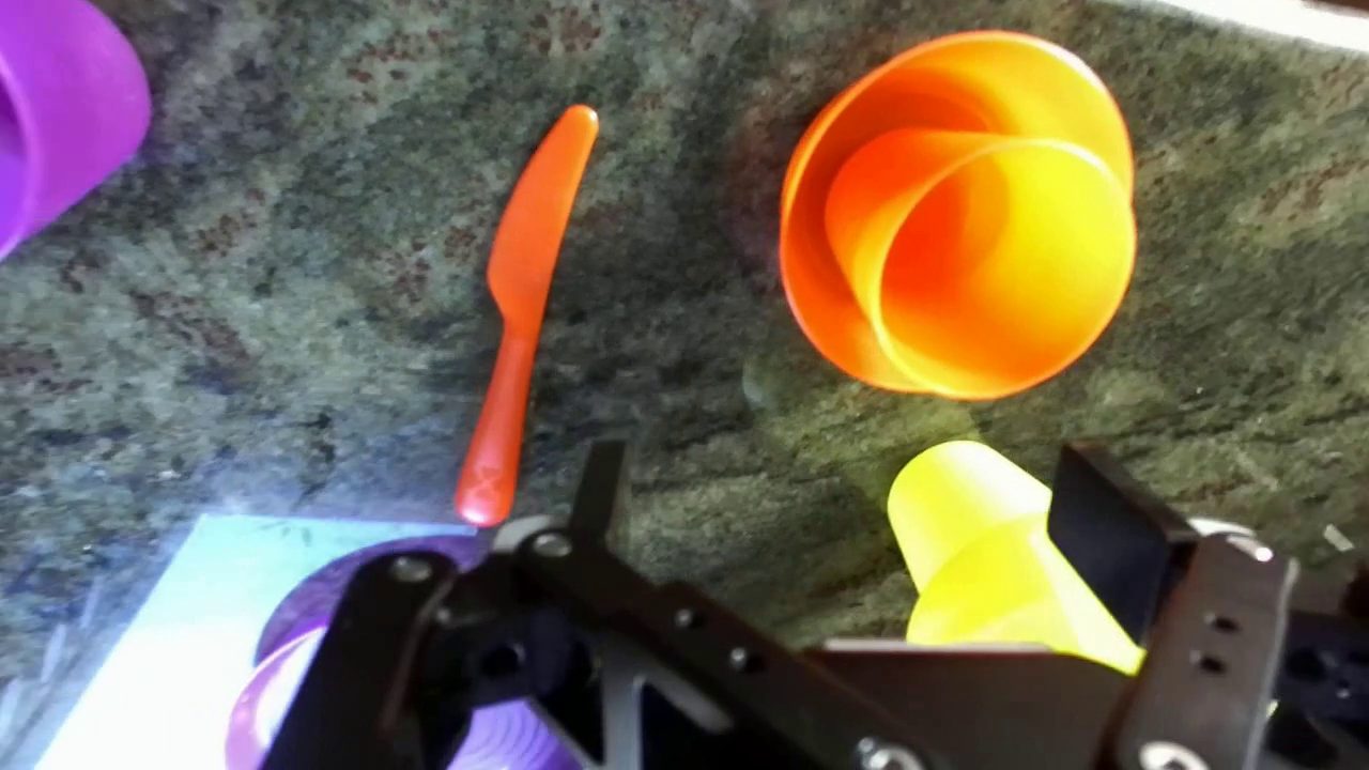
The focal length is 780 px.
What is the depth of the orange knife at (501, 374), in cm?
30.9
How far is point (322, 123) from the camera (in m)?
0.255
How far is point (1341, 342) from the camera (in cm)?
36.2
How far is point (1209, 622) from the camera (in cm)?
9.1
